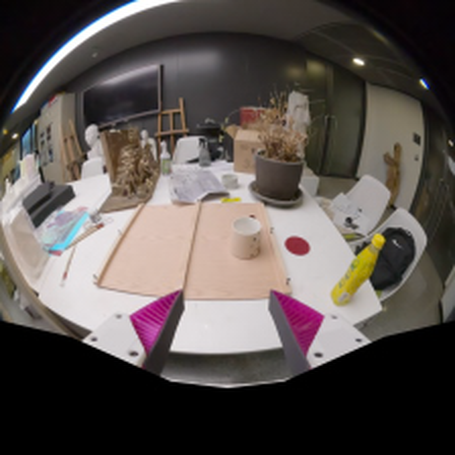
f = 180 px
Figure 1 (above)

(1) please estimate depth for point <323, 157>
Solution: 302.8 centimetres
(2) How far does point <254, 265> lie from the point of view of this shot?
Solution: 50.5 centimetres
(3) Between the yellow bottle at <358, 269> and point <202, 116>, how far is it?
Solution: 270.6 centimetres
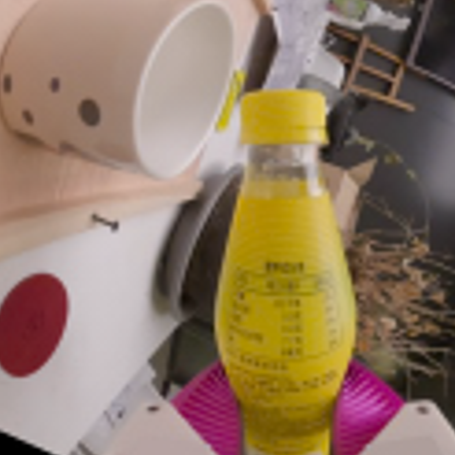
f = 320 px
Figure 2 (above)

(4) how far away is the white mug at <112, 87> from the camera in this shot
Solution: 9.5 centimetres
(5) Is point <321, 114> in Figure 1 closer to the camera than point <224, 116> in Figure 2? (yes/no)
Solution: no
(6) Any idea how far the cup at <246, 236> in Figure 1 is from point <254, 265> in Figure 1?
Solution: 9.5 centimetres
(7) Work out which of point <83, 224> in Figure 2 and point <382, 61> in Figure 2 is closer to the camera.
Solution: point <83, 224> in Figure 2
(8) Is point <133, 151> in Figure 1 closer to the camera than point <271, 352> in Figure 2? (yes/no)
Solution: no
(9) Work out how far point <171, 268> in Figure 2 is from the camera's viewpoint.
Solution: 43.2 centimetres
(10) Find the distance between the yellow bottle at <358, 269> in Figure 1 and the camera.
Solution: 31.3 centimetres
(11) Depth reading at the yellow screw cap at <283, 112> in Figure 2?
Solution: 9.7 centimetres
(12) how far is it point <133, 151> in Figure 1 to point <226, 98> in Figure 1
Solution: 204.6 centimetres
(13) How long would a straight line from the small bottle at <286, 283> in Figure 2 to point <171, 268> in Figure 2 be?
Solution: 35.1 centimetres
